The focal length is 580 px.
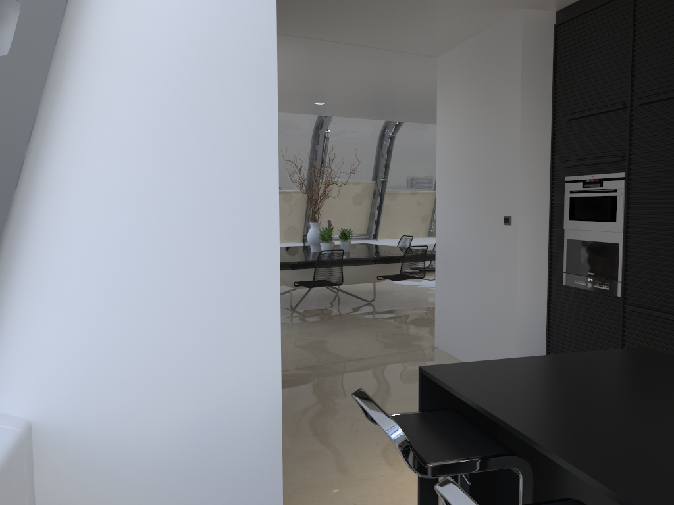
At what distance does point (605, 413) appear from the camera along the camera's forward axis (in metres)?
1.66

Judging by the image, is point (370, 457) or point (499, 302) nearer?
point (370, 457)

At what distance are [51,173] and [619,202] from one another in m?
3.33

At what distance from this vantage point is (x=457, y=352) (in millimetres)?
5517

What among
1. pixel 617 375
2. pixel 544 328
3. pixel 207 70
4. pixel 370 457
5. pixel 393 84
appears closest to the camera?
pixel 617 375

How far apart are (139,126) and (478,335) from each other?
3673 millimetres

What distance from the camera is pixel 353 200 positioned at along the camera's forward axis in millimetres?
11684

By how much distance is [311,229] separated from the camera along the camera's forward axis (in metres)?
8.59

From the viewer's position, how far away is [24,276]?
2.21 meters

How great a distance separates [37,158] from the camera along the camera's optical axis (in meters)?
2.19

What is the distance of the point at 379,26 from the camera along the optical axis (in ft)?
15.6

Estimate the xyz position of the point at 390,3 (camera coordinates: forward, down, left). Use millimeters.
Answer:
(4214, -1799, -387)

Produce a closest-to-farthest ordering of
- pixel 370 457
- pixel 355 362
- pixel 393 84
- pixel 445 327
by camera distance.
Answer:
pixel 370 457 → pixel 355 362 → pixel 445 327 → pixel 393 84

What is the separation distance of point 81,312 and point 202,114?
2.98 ft

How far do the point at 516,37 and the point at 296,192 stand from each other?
6.95m

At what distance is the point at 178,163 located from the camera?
232 cm

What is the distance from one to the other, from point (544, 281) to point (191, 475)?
317 cm

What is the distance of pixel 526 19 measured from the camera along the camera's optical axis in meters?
4.34

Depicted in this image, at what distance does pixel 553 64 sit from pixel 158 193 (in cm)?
338

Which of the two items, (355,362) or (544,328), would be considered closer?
(544,328)

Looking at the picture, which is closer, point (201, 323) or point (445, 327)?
point (201, 323)

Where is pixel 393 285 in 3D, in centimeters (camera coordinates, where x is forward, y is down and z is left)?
(1048, 60, -101)

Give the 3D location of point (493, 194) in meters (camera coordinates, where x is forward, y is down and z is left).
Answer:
(4.80, -0.48, -1.29)
